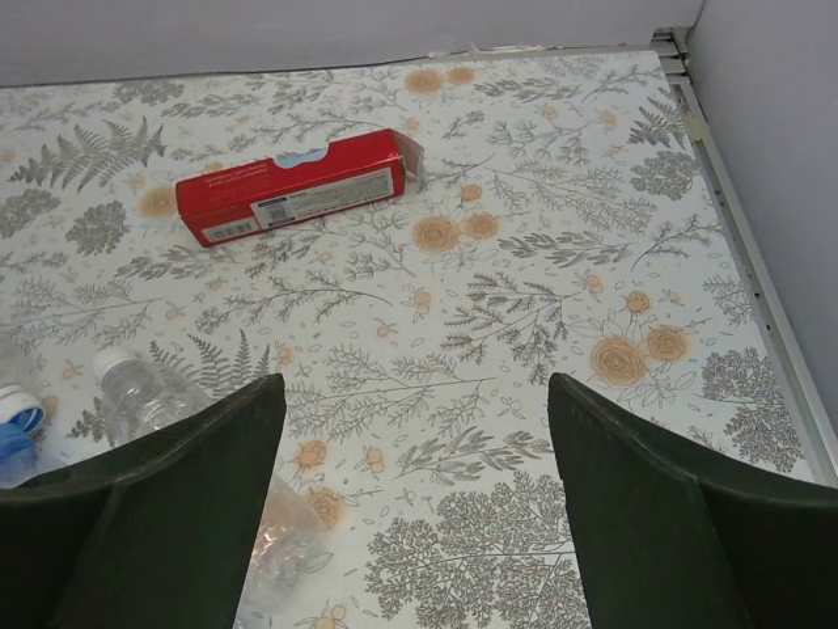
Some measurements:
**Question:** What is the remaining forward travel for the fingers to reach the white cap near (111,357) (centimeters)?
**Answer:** 13.3 centimeters.

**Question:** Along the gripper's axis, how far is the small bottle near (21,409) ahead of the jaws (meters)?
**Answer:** 0.096 meters.

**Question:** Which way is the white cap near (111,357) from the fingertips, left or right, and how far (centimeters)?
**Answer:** 22.0 centimeters left.

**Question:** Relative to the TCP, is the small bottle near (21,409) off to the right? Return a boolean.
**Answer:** False

